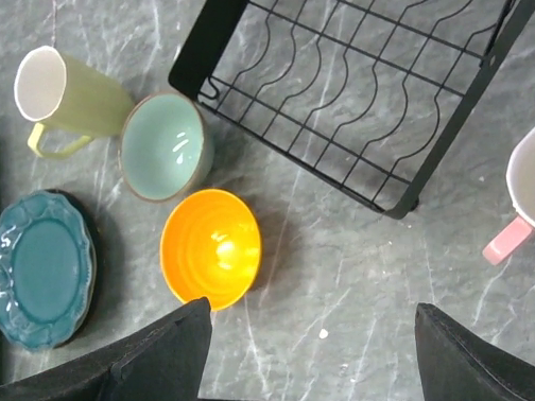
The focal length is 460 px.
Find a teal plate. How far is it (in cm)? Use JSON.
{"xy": [39, 260], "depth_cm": 60.9}
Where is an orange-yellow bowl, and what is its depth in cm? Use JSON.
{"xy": [211, 232], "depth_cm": 50.7}
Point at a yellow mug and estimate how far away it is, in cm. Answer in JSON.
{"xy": [73, 100], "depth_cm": 49.7}
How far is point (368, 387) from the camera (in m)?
0.458
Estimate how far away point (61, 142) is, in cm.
63.5
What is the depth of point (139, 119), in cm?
51.4
